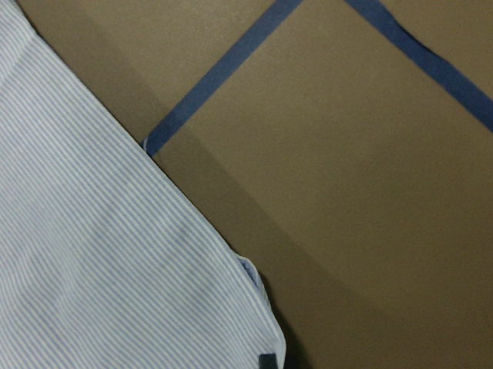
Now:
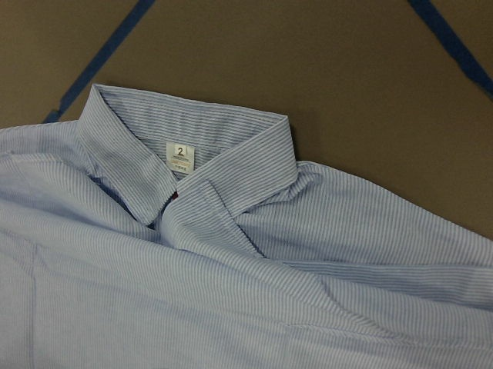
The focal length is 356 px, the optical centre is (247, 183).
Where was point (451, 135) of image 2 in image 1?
out of view
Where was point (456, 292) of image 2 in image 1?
out of view
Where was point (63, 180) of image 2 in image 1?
out of view
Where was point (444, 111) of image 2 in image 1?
out of view
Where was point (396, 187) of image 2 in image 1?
out of view
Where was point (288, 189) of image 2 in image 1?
out of view
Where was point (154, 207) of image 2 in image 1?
out of view
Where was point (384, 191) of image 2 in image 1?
out of view
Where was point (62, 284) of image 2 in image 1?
out of view
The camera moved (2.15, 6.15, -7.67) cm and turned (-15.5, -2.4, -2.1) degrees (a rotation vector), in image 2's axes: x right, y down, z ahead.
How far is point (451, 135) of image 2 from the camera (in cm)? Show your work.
Same point in image 1: out of view, so can't triangulate
Estimated depth ≈ 23.6 cm
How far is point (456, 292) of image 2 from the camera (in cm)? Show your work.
Same point in image 1: out of view, so can't triangulate
Estimated depth ≈ 24.9 cm
